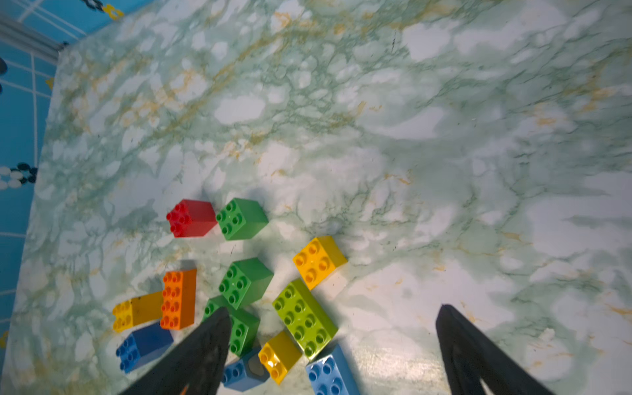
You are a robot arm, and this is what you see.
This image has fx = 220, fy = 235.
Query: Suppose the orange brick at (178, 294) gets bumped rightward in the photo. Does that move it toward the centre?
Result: yes
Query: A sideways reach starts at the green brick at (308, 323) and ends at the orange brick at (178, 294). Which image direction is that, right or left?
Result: left
